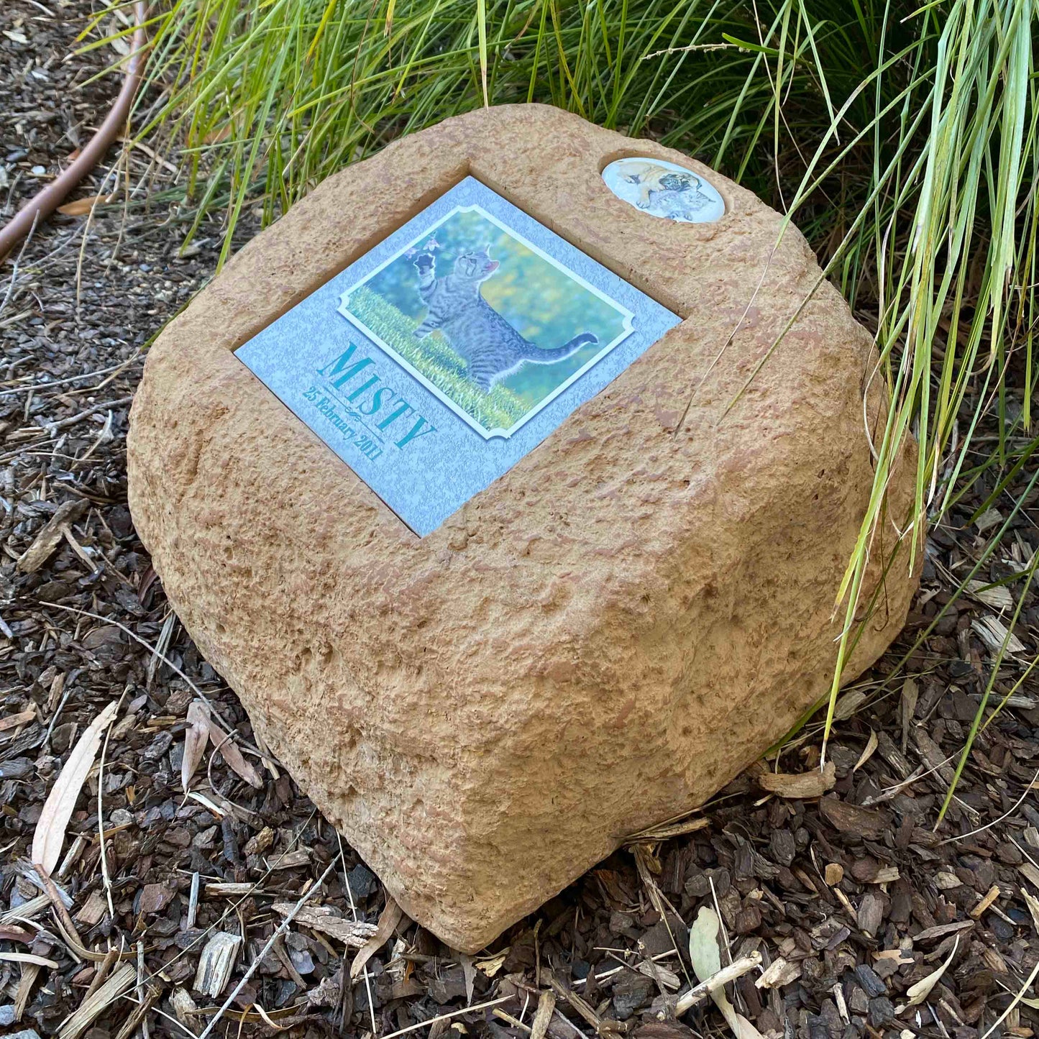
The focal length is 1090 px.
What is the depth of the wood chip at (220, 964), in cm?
48.9
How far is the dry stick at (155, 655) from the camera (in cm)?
60.3
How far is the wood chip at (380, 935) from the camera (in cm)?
49.2
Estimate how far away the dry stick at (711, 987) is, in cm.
46.3
